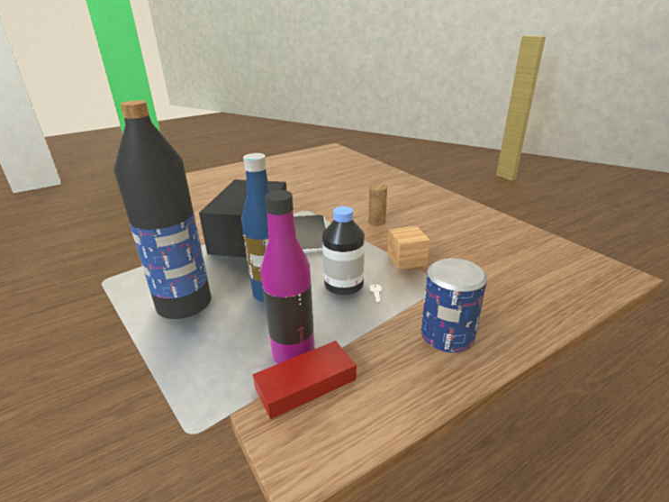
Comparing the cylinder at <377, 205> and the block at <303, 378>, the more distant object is the cylinder.
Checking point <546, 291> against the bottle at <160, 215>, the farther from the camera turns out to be point <546, 291>.
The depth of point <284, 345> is 0.523 m.
